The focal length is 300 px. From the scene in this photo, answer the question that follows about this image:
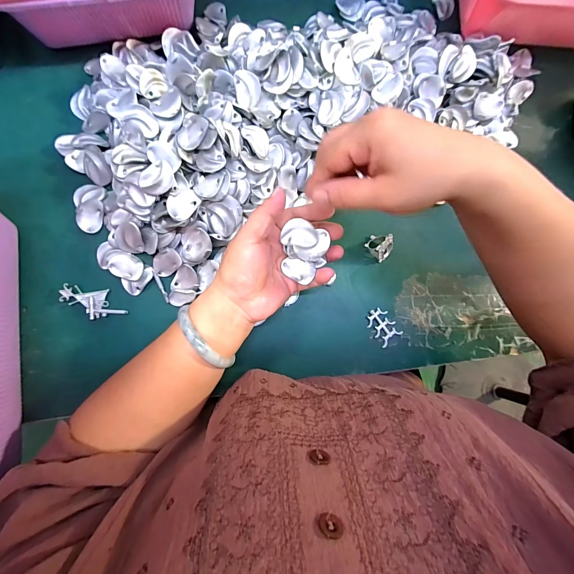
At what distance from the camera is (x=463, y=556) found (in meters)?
0.148

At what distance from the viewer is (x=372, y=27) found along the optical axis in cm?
34.0

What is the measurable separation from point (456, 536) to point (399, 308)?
0.216 metres

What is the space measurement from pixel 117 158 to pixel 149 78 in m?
0.093

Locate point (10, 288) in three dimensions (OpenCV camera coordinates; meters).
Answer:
(-0.263, 0.002, 0.271)

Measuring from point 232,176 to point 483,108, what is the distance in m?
0.297

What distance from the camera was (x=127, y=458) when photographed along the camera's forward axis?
211mm

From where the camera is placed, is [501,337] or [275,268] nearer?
[275,268]

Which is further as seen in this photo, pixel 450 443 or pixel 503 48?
pixel 503 48

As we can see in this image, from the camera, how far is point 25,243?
0.292 m

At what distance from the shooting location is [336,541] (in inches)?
5.93

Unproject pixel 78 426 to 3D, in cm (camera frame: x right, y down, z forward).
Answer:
(-16.8, 11.3, 23.2)

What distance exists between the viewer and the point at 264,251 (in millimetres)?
246

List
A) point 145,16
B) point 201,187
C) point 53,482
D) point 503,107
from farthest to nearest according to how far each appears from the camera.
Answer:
point 503,107 > point 145,16 > point 201,187 > point 53,482

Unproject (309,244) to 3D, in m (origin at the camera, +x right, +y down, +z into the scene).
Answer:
(0.020, -0.039, 0.271)

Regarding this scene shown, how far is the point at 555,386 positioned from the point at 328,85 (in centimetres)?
35.4

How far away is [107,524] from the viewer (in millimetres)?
168

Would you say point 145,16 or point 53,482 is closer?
point 53,482

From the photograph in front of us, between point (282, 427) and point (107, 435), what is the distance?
0.141 m

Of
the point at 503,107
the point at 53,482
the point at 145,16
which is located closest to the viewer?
the point at 53,482

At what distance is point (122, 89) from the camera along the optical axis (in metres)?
0.294

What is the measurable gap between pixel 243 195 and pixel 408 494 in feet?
0.905

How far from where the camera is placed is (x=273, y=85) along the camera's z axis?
1.010 ft
